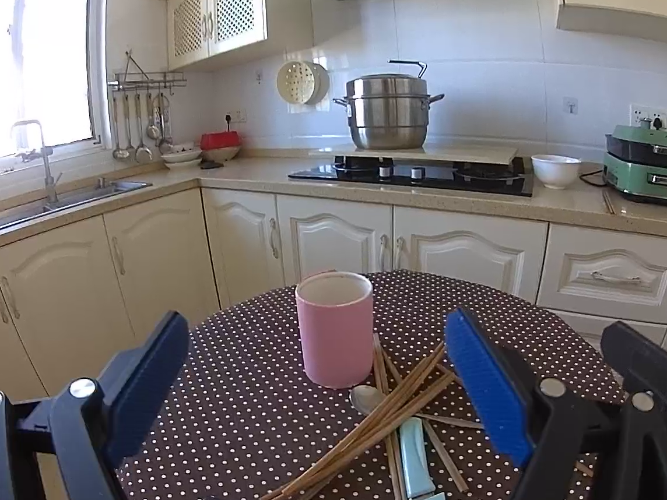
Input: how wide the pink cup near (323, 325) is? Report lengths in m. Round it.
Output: That'd be about 0.08 m.
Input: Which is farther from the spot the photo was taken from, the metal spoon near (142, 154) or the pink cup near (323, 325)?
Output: The metal spoon, it's more distant.
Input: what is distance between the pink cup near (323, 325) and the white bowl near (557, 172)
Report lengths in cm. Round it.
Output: Approximately 81 cm.
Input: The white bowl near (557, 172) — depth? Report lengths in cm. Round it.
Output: Looks like 79 cm.
